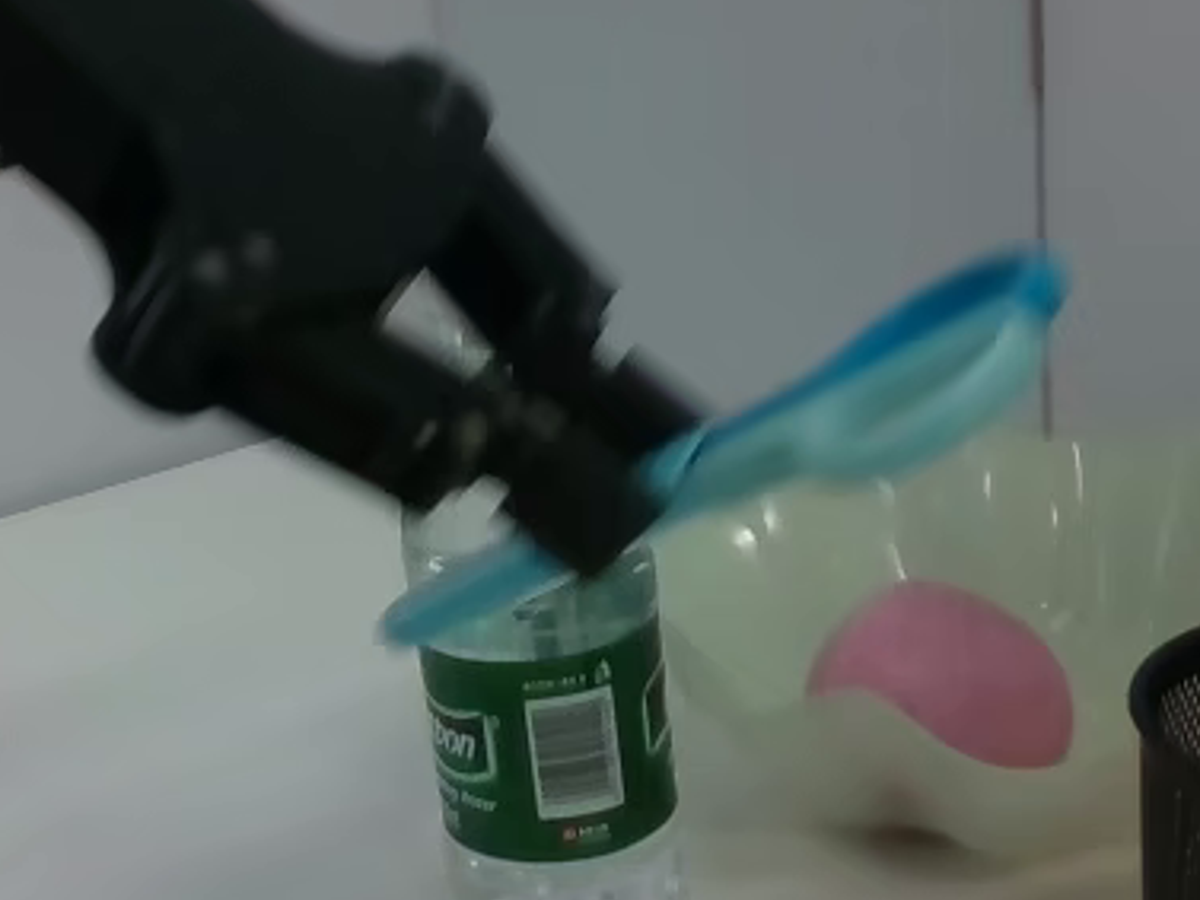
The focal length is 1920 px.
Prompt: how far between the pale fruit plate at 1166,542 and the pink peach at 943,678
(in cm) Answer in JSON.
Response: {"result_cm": 14}

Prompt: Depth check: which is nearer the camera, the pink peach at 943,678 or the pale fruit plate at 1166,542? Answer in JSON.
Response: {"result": "pink peach"}

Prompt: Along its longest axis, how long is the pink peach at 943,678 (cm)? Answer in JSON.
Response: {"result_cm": 6}

